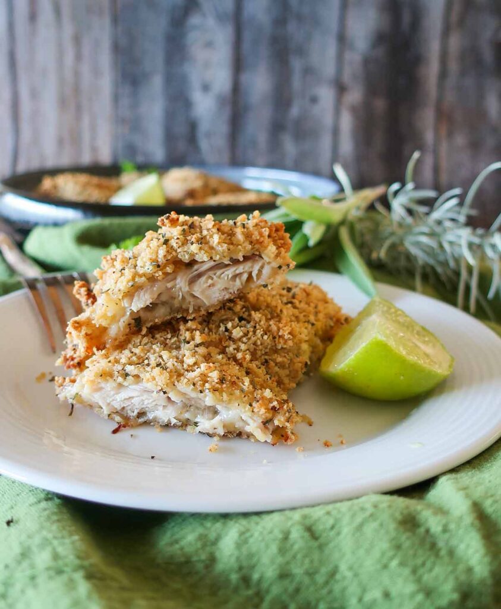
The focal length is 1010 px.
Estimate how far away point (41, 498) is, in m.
0.354
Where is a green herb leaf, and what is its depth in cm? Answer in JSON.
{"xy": [328, 206], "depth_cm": 55.0}
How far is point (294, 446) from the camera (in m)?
0.389
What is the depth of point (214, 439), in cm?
39.3
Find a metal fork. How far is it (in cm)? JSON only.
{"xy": [54, 298], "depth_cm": 47.9}
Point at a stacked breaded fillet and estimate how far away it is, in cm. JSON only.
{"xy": [199, 332], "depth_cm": 41.3}
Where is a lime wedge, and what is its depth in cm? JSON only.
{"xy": [386, 355], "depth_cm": 40.6}
